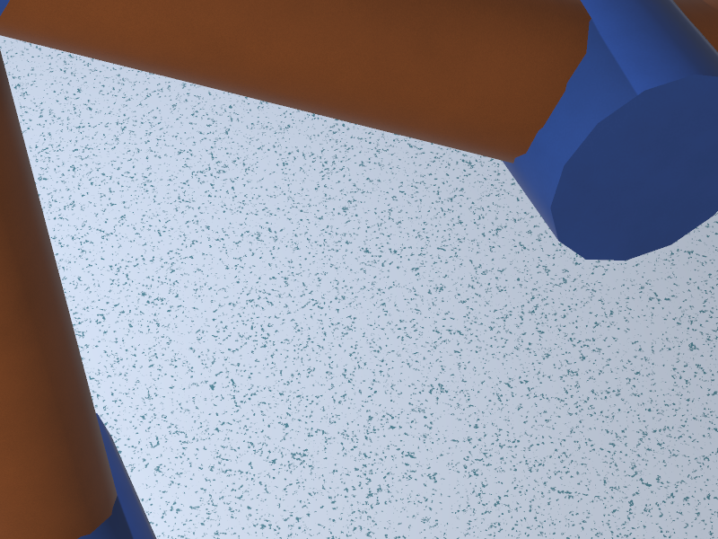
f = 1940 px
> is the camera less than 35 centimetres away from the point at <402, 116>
No
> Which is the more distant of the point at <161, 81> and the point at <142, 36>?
The point at <161, 81>
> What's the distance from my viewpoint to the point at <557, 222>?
~83.7 centimetres
